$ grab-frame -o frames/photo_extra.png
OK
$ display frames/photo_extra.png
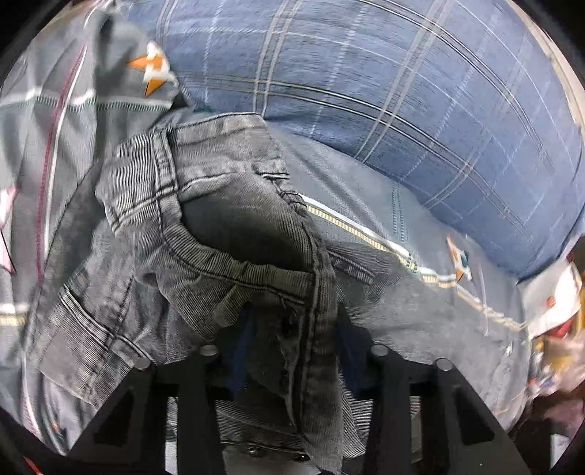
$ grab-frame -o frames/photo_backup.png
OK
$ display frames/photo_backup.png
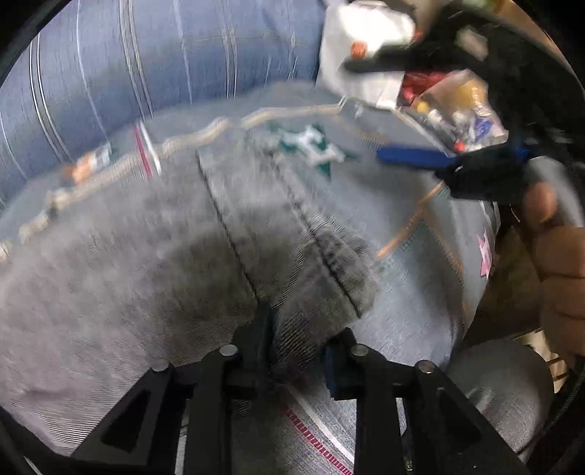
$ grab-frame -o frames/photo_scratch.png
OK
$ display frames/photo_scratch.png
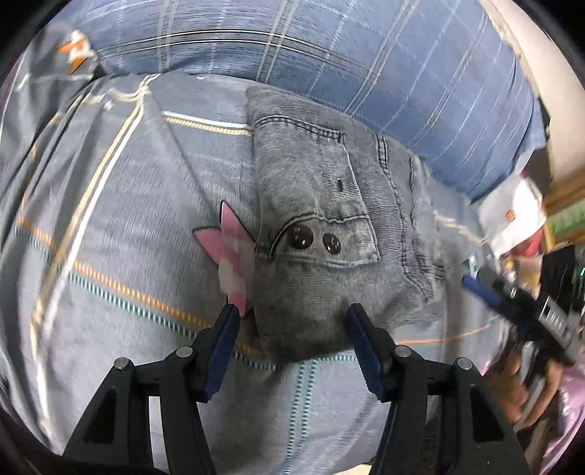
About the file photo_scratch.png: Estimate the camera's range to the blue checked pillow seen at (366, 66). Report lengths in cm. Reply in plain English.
The depth is 23.9 cm.

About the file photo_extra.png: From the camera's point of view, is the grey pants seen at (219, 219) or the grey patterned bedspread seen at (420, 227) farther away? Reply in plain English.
Probably the grey patterned bedspread.

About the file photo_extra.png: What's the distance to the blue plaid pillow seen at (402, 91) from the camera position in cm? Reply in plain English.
The blue plaid pillow seen at (402, 91) sits about 19.9 cm away.

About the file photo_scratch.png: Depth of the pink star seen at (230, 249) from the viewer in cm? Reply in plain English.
It's about 16.1 cm away.

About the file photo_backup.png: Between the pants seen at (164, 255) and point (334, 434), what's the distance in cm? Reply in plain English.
Around 16.9 cm.

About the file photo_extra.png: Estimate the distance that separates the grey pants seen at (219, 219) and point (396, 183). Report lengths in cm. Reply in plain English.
roughly 27.0 cm

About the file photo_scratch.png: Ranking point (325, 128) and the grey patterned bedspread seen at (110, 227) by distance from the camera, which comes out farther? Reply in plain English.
That would be point (325, 128).

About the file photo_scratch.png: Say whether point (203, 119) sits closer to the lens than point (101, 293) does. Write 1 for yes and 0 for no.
0

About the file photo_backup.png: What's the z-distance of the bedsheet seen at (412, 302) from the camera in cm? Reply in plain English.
Somewhere near 16.6 cm.

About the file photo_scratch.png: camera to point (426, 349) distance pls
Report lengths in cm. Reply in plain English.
I'd estimate 22.1 cm.

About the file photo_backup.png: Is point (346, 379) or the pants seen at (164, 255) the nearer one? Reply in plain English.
Closer: point (346, 379)

